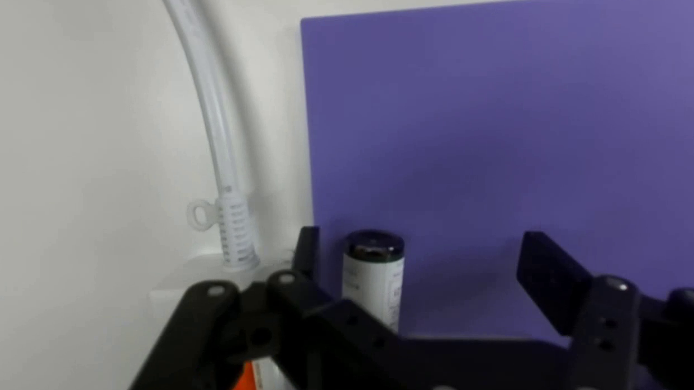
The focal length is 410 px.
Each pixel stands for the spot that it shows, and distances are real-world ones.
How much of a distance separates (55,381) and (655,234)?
0.947ft

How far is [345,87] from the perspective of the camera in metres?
0.163

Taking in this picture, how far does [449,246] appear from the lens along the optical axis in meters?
0.172

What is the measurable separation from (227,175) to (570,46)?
135mm

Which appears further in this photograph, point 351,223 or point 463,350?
point 351,223

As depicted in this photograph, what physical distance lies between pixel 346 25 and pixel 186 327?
12.0 cm

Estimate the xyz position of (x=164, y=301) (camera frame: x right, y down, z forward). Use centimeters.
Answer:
(-6.6, 3.9, 14.9)

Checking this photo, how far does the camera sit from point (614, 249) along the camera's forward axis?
164 millimetres

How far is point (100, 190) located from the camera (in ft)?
0.611

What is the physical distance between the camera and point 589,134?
15.6 cm

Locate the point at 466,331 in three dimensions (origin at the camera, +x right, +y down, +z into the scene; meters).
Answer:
(0.052, 0.060, 0.179)

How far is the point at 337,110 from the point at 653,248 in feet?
0.448

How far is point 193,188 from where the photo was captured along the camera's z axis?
18.1 centimetres

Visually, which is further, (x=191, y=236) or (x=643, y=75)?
(x=191, y=236)

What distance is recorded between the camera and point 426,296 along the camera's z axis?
17.8 centimetres

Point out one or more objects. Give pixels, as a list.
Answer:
- adapter (188, 278)

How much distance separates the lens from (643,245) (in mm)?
162

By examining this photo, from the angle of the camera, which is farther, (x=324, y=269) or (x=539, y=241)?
(x=324, y=269)
